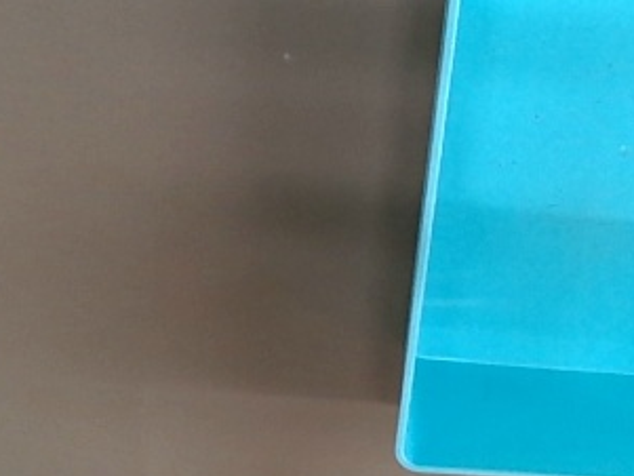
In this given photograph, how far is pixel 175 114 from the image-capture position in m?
0.475

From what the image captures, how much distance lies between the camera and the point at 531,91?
45.7 centimetres

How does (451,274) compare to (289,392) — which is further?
(289,392)

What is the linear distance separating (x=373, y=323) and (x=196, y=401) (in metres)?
0.137

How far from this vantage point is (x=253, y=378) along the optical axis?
54.9cm

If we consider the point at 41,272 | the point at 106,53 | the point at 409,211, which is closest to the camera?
the point at 106,53

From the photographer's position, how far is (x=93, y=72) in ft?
1.531

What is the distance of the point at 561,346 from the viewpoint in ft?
1.722

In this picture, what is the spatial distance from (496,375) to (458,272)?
0.246 ft

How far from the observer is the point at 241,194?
493 millimetres

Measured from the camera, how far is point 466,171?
478mm

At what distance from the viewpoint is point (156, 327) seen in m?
0.536

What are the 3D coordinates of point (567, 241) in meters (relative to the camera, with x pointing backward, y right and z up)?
(-0.494, 0.152, -0.002)

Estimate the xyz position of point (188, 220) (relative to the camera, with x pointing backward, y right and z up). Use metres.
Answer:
(-0.503, -0.079, 0.011)

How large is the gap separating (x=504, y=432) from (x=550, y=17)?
23.4 centimetres

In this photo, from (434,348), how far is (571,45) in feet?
0.673

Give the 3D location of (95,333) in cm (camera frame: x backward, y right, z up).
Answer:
(-54.1, -14.8, -6.4)

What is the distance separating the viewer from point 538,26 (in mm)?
442

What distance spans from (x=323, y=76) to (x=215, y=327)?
18.0cm

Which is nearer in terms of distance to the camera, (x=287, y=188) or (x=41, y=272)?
(x=287, y=188)

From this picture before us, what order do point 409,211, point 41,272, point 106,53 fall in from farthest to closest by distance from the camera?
point 41,272 → point 409,211 → point 106,53

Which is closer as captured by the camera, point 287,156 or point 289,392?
point 287,156

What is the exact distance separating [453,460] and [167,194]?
0.750 ft
